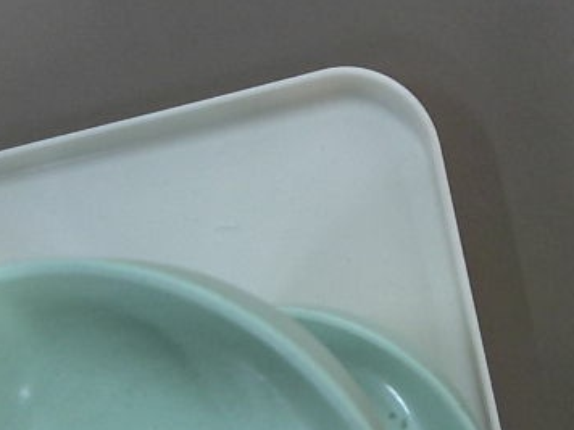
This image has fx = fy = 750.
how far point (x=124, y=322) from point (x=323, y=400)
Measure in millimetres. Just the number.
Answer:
54
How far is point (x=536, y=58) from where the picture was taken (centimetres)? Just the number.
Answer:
24.8
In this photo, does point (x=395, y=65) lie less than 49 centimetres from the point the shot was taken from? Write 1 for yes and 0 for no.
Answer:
1
